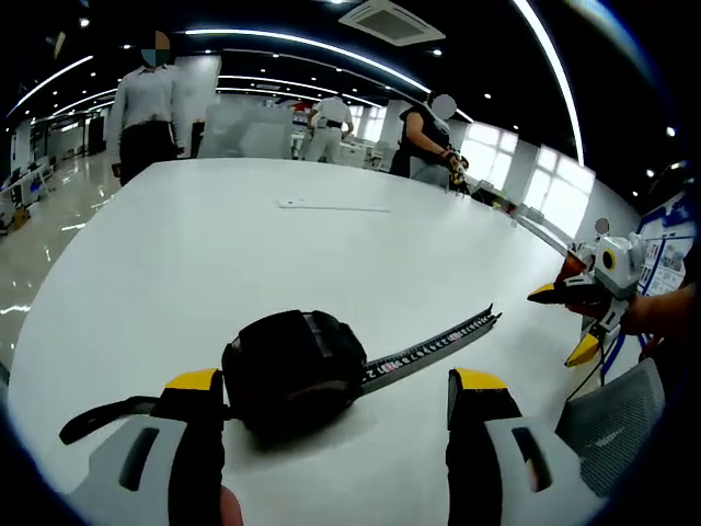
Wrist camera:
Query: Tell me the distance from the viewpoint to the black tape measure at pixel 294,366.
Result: 9.9 cm
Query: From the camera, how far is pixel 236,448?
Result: 10.9 cm
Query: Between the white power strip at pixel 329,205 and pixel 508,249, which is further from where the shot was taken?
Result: Pixel 508,249
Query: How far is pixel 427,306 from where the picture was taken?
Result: 30.1 cm
